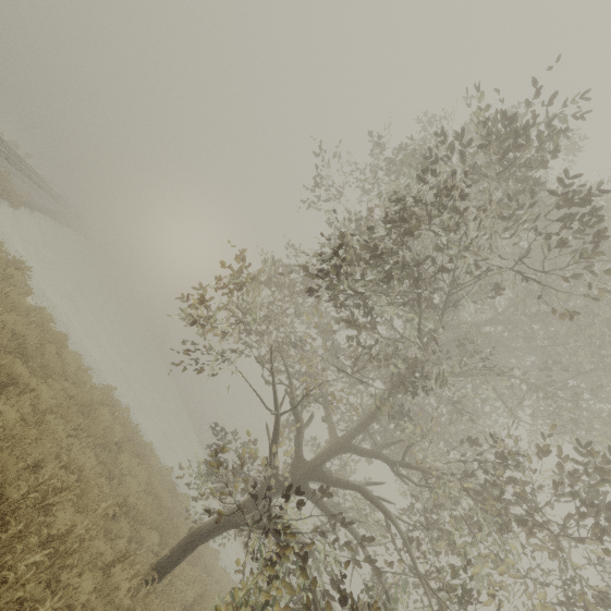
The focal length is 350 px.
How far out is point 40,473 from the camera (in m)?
6.05

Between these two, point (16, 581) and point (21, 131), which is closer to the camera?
point (16, 581)

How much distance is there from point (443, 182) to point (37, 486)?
7.60 meters

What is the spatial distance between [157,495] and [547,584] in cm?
1080

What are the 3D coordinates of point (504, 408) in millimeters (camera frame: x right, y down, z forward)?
(6997, 3624, 11877)

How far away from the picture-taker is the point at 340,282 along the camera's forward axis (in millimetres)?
5683

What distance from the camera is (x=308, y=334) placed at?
23.6 feet

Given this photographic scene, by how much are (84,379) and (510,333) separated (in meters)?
13.6

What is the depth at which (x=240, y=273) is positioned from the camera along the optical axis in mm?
6518

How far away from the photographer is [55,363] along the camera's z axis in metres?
9.17

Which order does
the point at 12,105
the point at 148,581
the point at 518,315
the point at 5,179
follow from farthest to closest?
the point at 12,105, the point at 5,179, the point at 518,315, the point at 148,581

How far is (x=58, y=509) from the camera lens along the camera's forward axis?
5.98m

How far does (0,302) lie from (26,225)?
54.5 ft

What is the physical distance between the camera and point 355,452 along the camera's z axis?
8.68 metres

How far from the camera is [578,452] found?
525cm

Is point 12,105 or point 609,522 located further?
point 12,105

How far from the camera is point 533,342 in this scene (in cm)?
967

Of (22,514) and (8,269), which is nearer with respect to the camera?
(22,514)

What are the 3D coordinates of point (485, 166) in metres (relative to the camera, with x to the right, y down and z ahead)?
(3.21, -2.48, 6.06)

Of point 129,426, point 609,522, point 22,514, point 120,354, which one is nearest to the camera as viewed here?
point 609,522
